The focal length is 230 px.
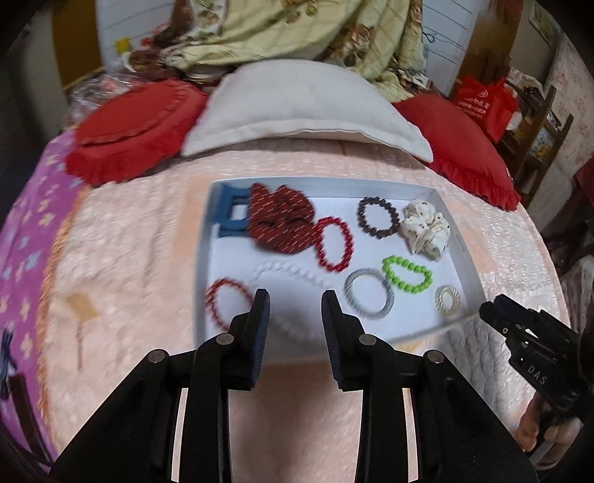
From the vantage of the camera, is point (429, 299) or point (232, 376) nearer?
point (232, 376)

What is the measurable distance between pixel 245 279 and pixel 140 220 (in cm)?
17.7

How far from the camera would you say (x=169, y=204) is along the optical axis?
279mm

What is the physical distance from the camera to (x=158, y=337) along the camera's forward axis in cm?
19.1

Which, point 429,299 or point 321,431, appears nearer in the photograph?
point 321,431

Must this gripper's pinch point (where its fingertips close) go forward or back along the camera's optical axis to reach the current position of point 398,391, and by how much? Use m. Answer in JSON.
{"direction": "back", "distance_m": 0.080}

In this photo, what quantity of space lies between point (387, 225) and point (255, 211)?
0.182 metres

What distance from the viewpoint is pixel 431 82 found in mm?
690

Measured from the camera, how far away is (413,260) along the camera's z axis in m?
0.271

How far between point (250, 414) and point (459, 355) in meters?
0.252

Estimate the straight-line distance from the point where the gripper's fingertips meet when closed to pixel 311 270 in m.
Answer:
0.123

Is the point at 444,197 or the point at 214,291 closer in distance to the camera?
the point at 214,291

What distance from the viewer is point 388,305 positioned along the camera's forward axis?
233 mm

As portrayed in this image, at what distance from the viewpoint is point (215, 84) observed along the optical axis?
59.1cm

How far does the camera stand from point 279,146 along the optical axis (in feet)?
1.215

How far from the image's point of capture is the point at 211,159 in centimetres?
33.0

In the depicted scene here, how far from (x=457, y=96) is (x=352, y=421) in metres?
1.431

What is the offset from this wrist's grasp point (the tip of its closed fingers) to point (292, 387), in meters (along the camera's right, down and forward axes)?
(-0.001, 0.101, 0.054)

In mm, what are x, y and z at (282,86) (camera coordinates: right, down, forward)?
(-19, -258, 312)

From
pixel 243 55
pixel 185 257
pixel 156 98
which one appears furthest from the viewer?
pixel 243 55

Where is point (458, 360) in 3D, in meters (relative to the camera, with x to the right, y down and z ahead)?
(0.204, 0.146, 0.202)

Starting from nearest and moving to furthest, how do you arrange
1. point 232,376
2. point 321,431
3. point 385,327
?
1. point 232,376
2. point 321,431
3. point 385,327

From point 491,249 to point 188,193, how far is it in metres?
0.511

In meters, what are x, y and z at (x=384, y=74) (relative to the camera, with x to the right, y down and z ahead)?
(0.378, -0.708, 0.711)

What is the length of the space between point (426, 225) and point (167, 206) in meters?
0.348

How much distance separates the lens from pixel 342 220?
0.960 feet

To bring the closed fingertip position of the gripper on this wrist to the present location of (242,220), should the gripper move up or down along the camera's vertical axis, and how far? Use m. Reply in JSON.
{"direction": "up", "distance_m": 0.059}
